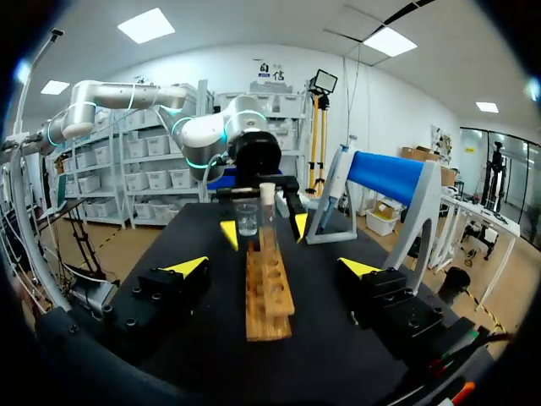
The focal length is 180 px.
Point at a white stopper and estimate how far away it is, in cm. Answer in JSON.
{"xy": [267, 188], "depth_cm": 23.9}
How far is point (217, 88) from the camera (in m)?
2.05
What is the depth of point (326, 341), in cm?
20.1
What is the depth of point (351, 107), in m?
2.37
